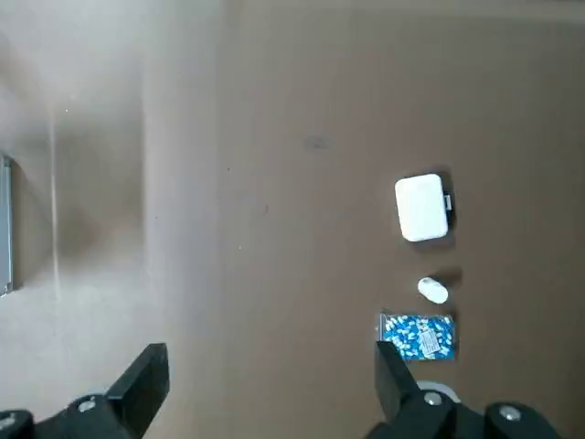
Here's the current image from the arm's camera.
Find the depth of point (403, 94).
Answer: 61.3 centimetres.
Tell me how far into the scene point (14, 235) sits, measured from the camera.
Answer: 62.7 centimetres.
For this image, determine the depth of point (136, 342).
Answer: 64.2 centimetres.
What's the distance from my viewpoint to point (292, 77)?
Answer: 61.0 centimetres.
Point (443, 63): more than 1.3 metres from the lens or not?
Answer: No.
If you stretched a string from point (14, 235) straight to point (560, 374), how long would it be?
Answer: 102.6 centimetres.
